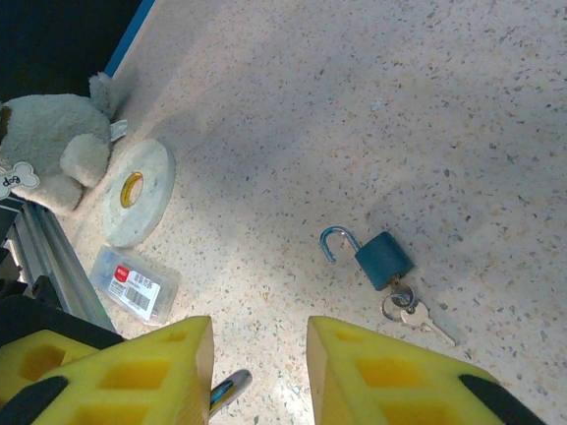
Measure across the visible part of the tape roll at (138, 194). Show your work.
Physical size: about 12.0 cm
Edges: (122, 247), (153, 140)
Size in pixels = sqrt((153 - 122)^2 + (247 - 140)^2) = 111 px
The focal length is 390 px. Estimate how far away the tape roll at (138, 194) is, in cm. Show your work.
Depth = focal length * physical size / size in pixels = 390 * 12.0 / 111 = 42.2 cm
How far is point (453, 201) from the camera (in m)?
0.21
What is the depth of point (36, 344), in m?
0.11
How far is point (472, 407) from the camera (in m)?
0.06
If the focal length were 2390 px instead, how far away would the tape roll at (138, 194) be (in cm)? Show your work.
Depth = focal length * physical size / size in pixels = 2390 * 12.0 / 111 = 258.4 cm
